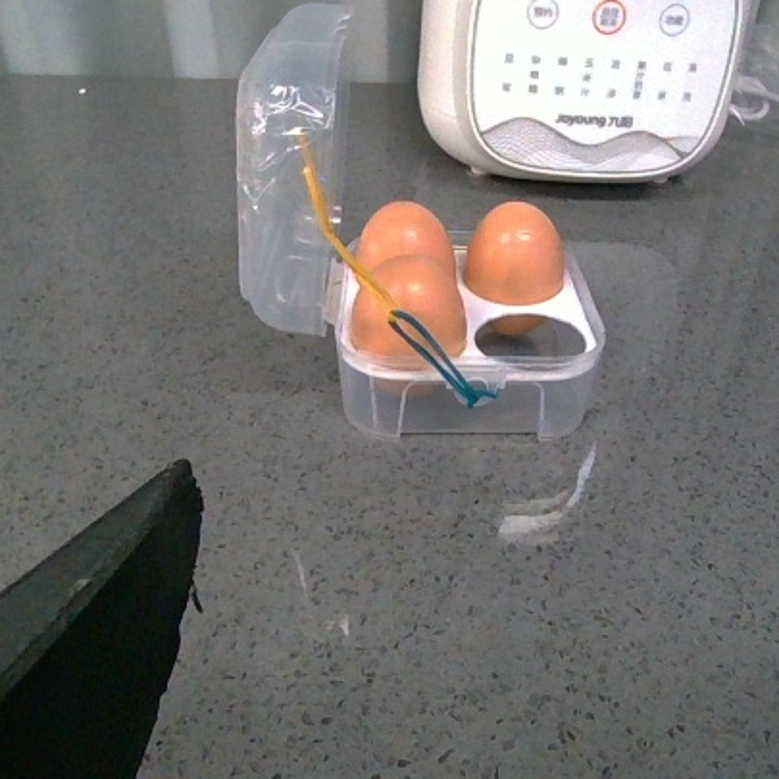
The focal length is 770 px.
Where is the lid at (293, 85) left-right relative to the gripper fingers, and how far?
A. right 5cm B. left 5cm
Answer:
B. left 5cm
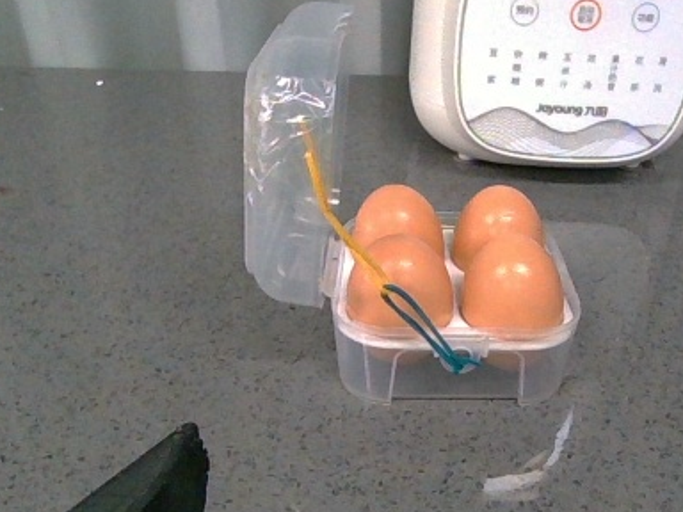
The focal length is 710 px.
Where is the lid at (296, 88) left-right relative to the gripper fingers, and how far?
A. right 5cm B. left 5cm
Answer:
B. left 5cm
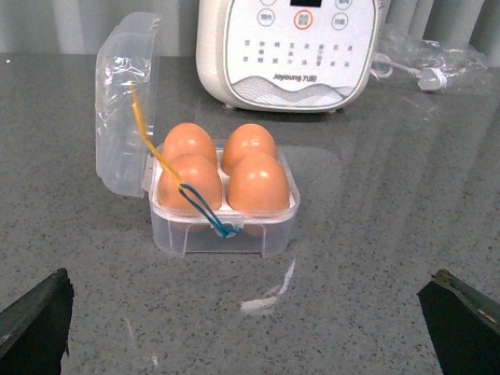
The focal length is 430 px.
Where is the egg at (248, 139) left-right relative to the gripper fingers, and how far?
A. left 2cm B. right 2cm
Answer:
B. right 2cm
